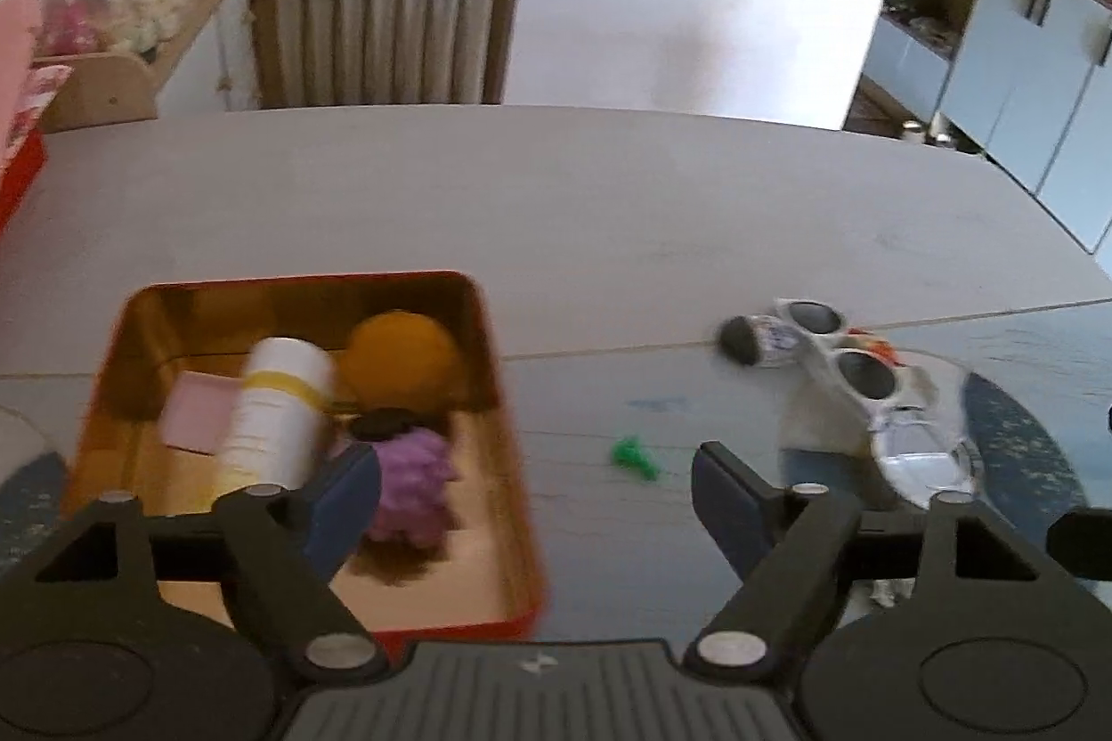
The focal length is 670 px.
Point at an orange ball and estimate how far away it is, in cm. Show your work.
Position in the image: (401, 360)
Endpoints: (337, 358), (465, 370)
Span in the image = √((465 - 337)² + (370 - 358)²) = 129 px
Actual span ≈ 6.0 cm
Distance = focal length · actual span / span in the image = 670 · 6.0 / 129 = 31.2 cm
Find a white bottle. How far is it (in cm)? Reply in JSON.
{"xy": [282, 418], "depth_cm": 26.2}
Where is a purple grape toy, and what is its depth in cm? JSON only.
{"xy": [411, 486], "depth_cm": 25.1}
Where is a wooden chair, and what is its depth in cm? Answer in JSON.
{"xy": [383, 26], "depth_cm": 106.7}
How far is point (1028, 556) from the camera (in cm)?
6.4
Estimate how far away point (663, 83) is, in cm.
131.2
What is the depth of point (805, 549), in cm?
8.1
